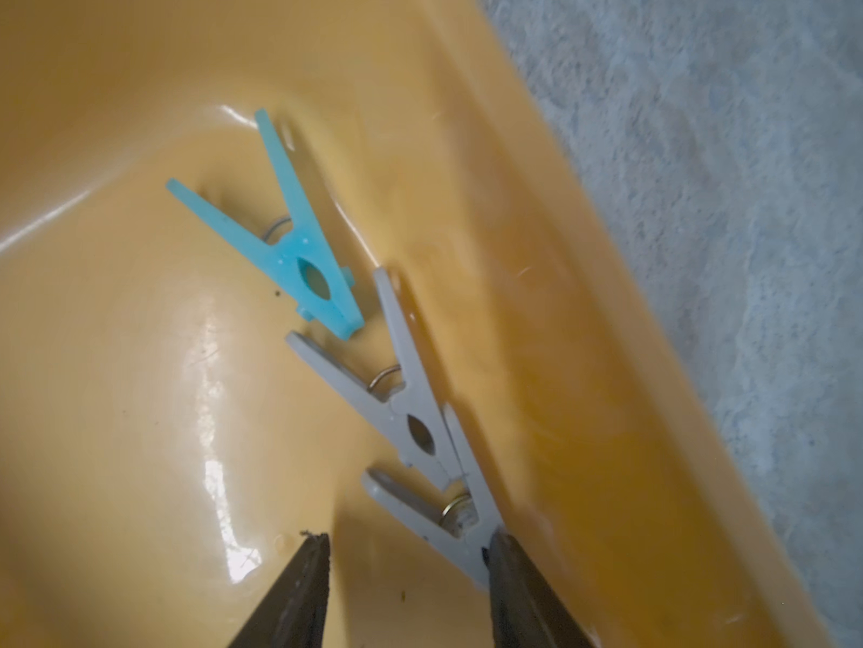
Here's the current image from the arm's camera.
(1) Suppose the image is cut in two down the middle and only the left piece is saved. Is the teal clothespin located at (302, 248) in the saved piece?
Solution: yes
(2) Reading the image line by line, starting at the top like a page of text, which of the teal clothespin located at (302, 248) or the grey clothespin located at (421, 426) comes later?
Solution: the grey clothespin
